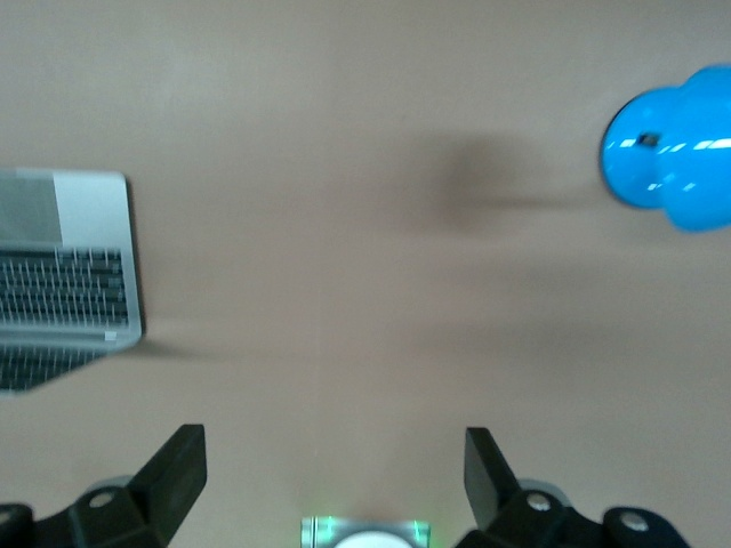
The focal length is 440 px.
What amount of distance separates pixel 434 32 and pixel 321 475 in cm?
60.1

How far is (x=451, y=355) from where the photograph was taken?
0.594 metres

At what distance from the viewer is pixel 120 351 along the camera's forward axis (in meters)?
0.588

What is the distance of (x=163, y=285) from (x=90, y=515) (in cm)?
50.8

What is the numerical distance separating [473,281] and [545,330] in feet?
0.399

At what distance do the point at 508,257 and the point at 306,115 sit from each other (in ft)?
0.987

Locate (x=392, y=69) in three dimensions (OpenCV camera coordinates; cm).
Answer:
(2.7, -23.4, 49.8)

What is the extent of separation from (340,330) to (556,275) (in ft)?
0.943

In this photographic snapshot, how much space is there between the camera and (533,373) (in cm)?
60.2

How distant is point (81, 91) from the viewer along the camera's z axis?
501 mm

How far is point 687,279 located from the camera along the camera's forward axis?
1.861 feet

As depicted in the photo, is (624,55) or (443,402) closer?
(624,55)

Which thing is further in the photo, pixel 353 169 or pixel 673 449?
pixel 673 449

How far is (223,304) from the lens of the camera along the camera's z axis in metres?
0.571

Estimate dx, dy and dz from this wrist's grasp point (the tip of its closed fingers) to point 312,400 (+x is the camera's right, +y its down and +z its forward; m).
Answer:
(-0.066, 0.112, 0.446)

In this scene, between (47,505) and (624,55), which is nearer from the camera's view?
(624,55)

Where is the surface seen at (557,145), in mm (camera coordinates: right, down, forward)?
(225, -155, 522)

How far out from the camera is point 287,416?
2.023 feet

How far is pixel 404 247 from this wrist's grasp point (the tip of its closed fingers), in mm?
405

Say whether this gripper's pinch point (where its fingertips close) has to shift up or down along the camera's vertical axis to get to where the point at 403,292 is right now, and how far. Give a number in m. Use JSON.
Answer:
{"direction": "up", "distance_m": 0.038}

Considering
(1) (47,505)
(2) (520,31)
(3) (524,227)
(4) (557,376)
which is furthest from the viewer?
(1) (47,505)

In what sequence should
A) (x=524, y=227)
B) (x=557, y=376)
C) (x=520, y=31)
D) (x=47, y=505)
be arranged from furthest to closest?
1. (x=47, y=505)
2. (x=557, y=376)
3. (x=524, y=227)
4. (x=520, y=31)

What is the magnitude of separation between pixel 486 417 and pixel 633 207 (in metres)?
0.336

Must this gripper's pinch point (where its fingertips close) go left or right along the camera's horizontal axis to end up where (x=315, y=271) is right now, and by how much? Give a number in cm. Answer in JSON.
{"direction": "left", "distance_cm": 5.6}

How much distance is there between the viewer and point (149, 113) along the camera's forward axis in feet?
1.667

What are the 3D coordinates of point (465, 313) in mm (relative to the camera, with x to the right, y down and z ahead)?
(127, 49, 578)

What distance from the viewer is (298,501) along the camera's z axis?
2.152ft
